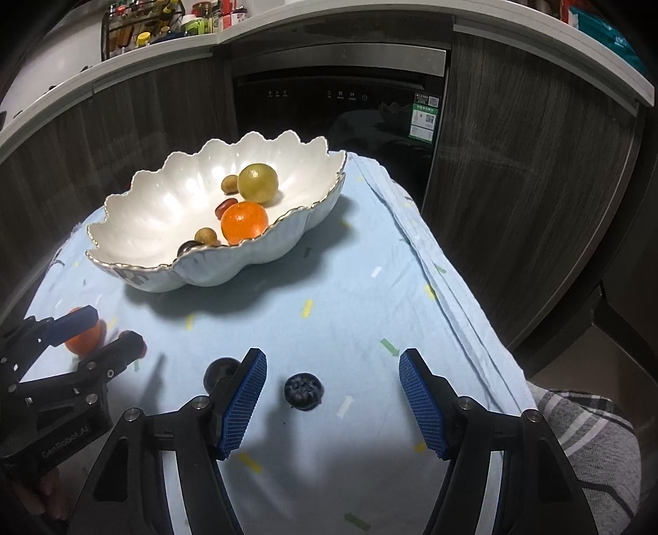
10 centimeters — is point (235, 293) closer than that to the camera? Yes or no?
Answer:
No.
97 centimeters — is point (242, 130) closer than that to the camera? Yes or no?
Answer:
Yes.
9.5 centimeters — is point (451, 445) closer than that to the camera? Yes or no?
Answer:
Yes.
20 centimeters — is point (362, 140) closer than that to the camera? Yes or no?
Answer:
No.
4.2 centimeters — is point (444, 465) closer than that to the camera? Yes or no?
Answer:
No.
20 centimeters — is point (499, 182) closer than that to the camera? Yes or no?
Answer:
No.
